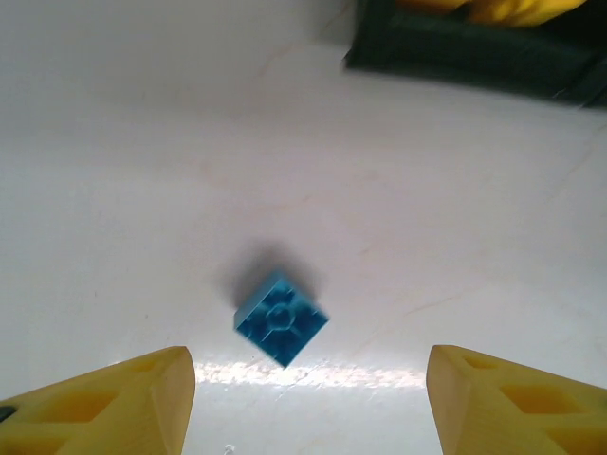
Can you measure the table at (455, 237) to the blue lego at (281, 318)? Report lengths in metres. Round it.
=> 0.11m
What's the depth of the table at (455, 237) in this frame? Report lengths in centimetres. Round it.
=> 21cm
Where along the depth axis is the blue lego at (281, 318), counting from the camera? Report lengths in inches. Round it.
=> 7in
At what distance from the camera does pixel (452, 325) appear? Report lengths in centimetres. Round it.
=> 21cm
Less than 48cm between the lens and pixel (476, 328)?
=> yes
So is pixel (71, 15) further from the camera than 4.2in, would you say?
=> yes
